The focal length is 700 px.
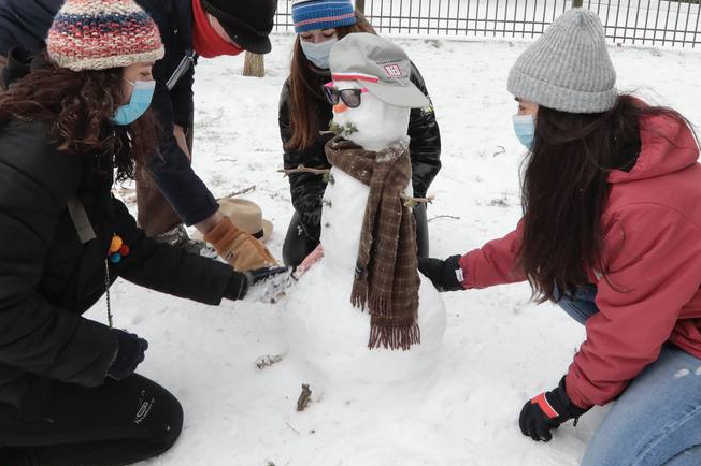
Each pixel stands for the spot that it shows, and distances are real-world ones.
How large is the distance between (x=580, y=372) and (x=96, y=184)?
155cm

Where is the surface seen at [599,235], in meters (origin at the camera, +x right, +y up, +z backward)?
(0.70, 0.00, -1.98)

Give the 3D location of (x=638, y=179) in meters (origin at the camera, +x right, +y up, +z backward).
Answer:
(0.80, 0.15, -1.92)

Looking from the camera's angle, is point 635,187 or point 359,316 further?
point 359,316

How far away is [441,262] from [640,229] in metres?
0.87

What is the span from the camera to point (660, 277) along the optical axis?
6.26 ft

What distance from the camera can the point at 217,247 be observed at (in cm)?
284

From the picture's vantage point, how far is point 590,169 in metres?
1.95

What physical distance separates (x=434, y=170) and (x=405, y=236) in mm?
737

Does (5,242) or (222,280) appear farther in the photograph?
(222,280)

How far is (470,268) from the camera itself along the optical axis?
99.6 inches

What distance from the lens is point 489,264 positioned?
2498mm

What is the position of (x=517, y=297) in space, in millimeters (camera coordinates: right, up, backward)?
(762, -282, -3219)

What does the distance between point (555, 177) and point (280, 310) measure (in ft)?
4.69

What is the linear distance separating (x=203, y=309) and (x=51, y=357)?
117 centimetres

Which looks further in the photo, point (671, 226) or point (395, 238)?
point (395, 238)

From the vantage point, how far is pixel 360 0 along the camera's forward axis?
28.5 ft

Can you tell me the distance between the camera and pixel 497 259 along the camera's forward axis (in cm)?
248

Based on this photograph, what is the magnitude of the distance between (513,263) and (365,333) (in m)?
0.57

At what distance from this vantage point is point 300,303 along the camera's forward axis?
97.3 inches

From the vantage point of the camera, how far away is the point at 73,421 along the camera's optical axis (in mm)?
2143
